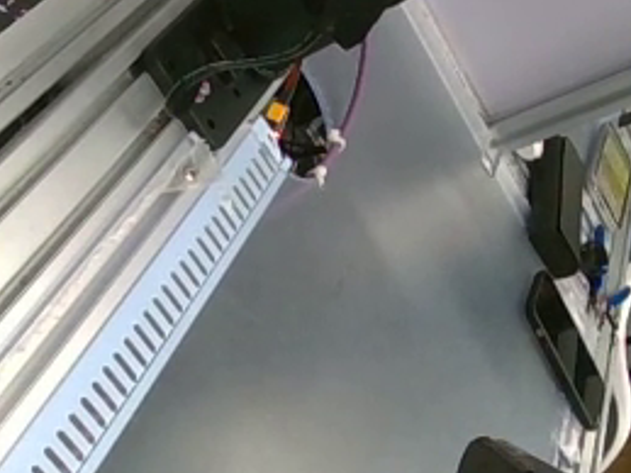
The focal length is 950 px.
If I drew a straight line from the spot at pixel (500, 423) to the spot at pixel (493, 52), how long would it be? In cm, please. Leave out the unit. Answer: 34.5
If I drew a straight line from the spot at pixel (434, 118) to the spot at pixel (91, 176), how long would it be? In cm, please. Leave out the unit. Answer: 42.6
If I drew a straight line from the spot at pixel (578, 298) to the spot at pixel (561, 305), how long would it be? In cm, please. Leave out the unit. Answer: 8.1
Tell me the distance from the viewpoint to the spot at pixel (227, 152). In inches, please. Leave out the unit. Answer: 22.6
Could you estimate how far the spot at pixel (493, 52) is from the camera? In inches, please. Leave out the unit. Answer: 35.8
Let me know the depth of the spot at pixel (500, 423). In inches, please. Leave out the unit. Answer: 30.2
